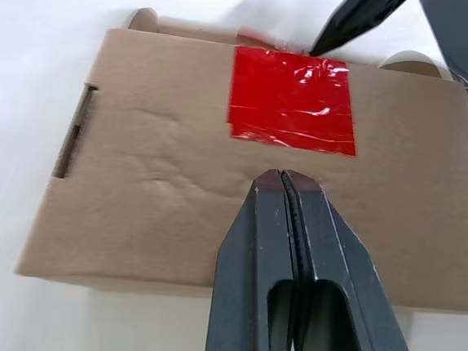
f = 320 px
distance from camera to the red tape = 0.11 m
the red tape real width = 0.04 m
